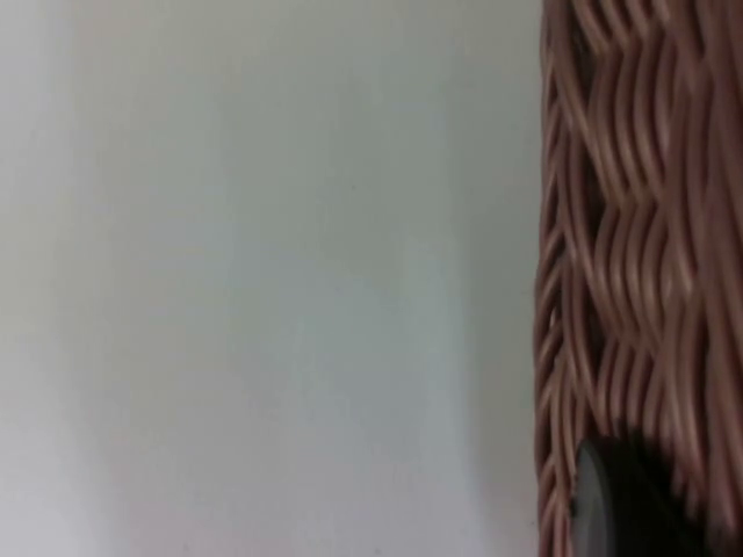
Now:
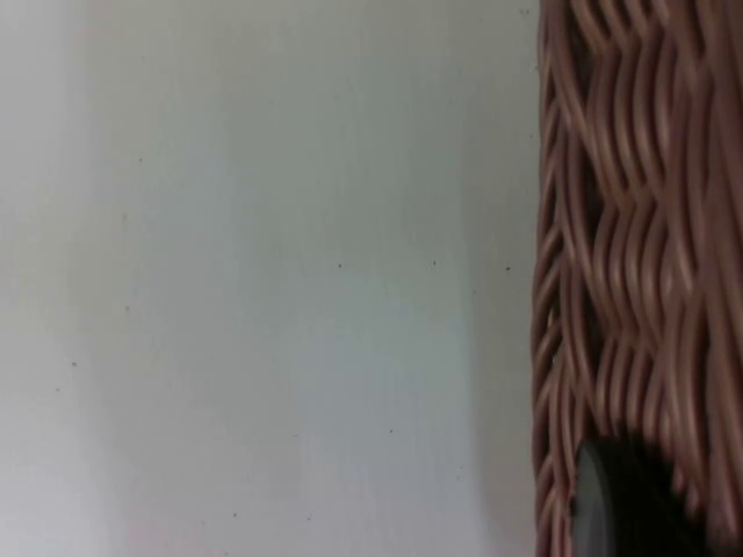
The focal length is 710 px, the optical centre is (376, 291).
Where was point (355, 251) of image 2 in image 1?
[395, 541]
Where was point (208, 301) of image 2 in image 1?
out of view
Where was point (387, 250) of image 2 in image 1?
[424, 534]
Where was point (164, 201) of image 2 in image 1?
[218, 529]
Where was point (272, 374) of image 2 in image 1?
out of view
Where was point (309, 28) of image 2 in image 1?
[342, 346]
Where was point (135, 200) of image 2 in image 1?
[192, 534]
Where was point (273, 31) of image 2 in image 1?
[310, 356]
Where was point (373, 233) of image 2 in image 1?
[410, 521]
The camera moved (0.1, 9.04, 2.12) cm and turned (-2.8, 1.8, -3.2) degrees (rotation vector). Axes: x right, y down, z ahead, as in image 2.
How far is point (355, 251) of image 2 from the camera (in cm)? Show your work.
In image 1: (395, 541)
Lens distortion: small
With the camera's turn undone = (395, 541) rotated by (2.8, -1.8, 3.2) degrees = (360, 503)
Shift in y = 503 - 251 = 252 px
Pixels from centre = 503 - 291 = 212 px
Depth = (focal length · move down - pixels from centre · move ahead) / shift = (710 · 9.04 - 212 · 2.12) / 252 = (6418.4 - 449.44) / 252 = 5968.96 / 252 = 23.7 cm
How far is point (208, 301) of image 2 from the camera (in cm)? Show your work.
In image 1: out of view, so can't triangulate
Estimated depth ≈ 22.1 cm
